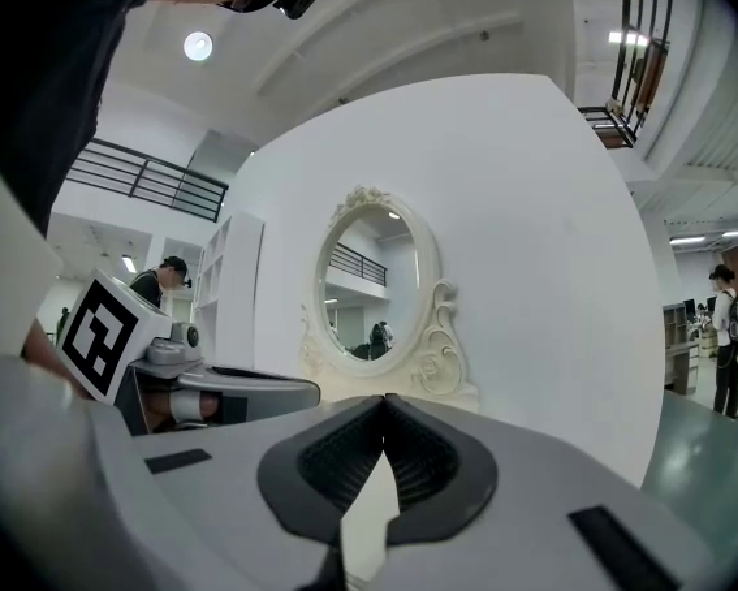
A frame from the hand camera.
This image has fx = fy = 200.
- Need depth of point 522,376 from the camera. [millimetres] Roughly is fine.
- around 384 mm
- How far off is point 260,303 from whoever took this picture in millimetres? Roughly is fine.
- around 1225 mm
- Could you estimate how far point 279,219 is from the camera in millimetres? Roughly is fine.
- around 1261 mm
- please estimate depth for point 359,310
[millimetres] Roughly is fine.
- around 728 mm
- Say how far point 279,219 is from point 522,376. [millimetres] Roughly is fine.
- around 1514 mm
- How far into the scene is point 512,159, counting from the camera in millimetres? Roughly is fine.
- around 454 mm
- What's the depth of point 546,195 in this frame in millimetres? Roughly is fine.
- around 392 mm
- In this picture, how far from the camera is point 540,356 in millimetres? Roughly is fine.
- around 367 mm
